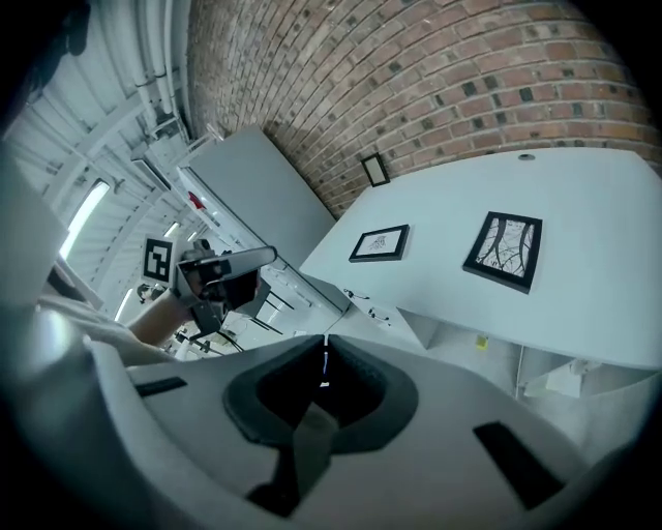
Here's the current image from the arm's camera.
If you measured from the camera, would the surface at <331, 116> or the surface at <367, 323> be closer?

surface at <331, 116>

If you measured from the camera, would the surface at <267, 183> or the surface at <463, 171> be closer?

surface at <463, 171>

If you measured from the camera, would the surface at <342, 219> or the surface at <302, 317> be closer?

surface at <342, 219>

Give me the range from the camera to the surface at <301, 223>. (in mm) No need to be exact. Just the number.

1005

